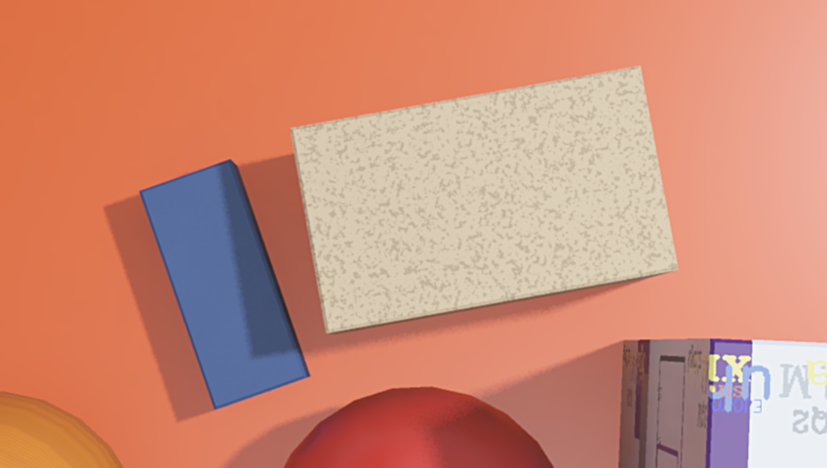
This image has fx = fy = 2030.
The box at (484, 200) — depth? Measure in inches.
19.1 inches
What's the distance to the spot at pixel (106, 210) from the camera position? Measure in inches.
21.5 inches
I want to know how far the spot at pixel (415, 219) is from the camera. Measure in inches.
19.1 inches
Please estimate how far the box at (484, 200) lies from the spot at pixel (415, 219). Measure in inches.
0.7 inches
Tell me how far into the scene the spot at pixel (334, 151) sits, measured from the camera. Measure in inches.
19.1 inches
